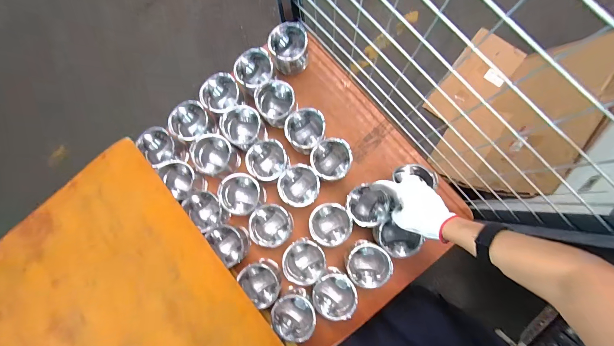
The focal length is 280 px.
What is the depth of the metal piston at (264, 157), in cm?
66.2
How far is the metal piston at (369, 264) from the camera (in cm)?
62.5
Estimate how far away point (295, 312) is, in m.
0.583
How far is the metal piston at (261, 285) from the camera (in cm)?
62.6
